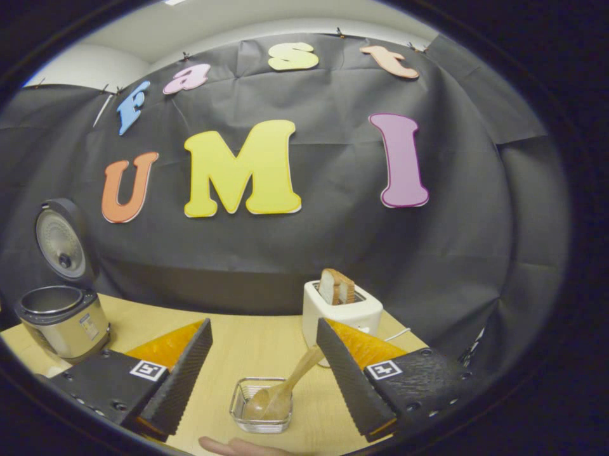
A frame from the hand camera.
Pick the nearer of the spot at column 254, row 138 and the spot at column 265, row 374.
The spot at column 265, row 374
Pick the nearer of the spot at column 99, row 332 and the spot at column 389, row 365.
The spot at column 389, row 365
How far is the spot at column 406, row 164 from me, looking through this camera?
About 52.7 cm
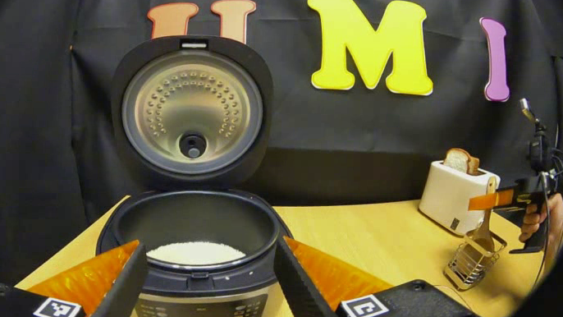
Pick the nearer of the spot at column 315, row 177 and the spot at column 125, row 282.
The spot at column 125, row 282
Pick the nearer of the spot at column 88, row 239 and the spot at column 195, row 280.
The spot at column 195, row 280
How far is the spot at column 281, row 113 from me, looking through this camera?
About 61.5 cm
